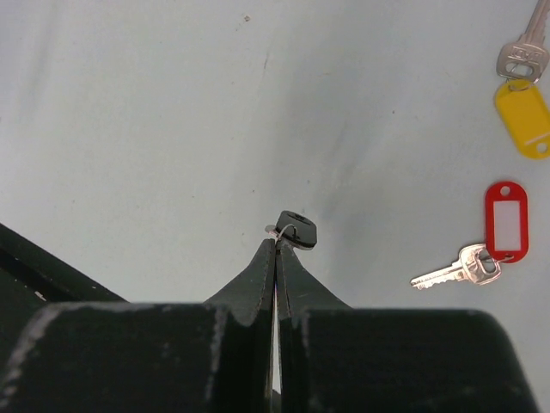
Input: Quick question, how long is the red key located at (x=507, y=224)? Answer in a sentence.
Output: The overall length of the red key located at (x=507, y=224) works out to 5 cm.
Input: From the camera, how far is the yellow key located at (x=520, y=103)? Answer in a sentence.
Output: The yellow key located at (x=520, y=103) sits 19 cm from the camera.
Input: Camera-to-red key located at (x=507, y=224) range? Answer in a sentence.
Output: Seen from the camera, the red key located at (x=507, y=224) lies at a depth of 20 cm.
